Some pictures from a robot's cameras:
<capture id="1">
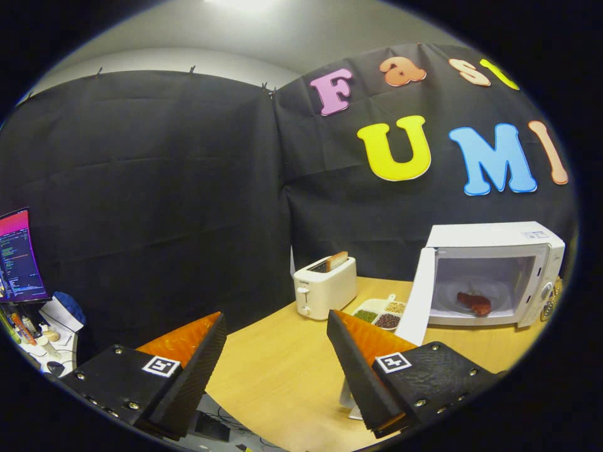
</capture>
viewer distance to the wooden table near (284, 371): 33.1 centimetres
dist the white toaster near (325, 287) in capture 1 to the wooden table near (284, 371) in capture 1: 25.6 centimetres
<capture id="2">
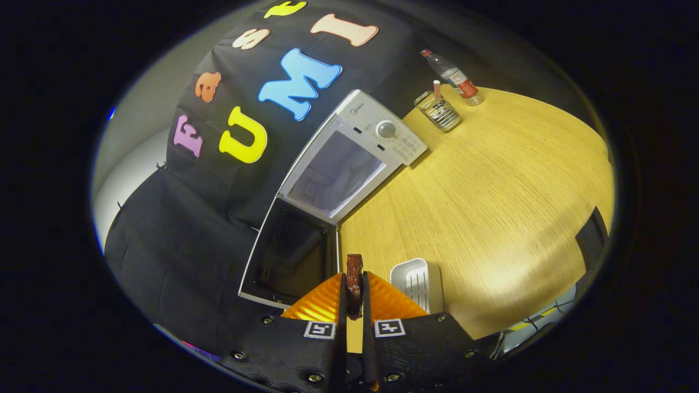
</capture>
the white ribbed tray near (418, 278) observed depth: 24.7 centimetres
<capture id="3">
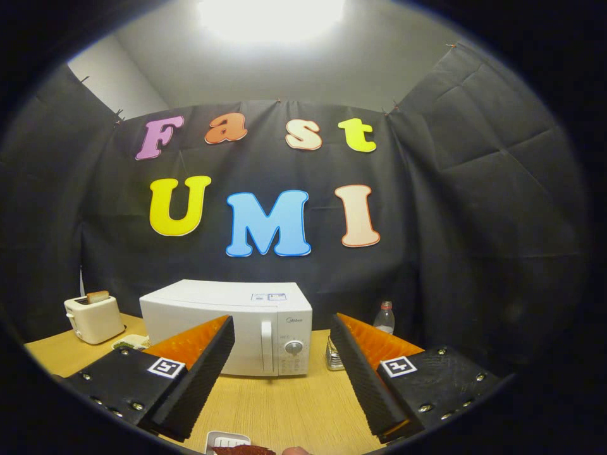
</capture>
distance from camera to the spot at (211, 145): 86.7 centimetres
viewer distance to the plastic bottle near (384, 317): 44.4 centimetres
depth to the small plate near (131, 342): 38.4 centimetres
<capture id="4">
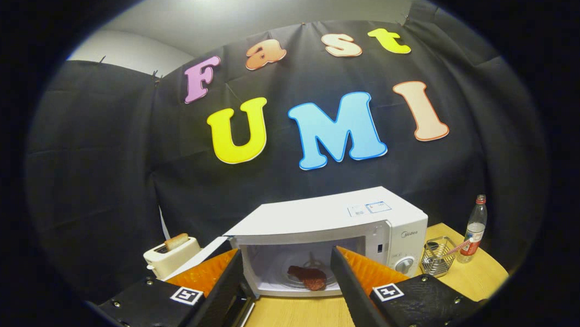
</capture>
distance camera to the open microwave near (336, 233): 25.1 centimetres
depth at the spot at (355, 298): 6.8 centimetres
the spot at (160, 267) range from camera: 31.2 centimetres
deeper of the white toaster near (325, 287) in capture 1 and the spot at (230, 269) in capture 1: the spot at (230, 269) in capture 1
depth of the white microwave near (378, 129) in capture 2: 35.0 centimetres
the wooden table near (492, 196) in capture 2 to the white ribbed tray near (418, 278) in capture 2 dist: 18.7 centimetres
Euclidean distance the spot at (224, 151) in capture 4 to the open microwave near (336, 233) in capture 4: 65.8 centimetres
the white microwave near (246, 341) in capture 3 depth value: 35.2 centimetres
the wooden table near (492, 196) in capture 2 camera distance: 21.7 centimetres
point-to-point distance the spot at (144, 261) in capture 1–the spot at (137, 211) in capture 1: 20.5 centimetres
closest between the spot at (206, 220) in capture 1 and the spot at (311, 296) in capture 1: the spot at (311, 296) in capture 1
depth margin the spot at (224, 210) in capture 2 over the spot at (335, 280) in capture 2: 84.1 centimetres
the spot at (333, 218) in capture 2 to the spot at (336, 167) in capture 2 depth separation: 11.0 centimetres
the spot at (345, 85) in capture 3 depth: 154.9 centimetres
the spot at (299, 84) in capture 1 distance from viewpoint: 94.2 centimetres
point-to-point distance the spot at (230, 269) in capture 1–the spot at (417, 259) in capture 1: 75.1 centimetres
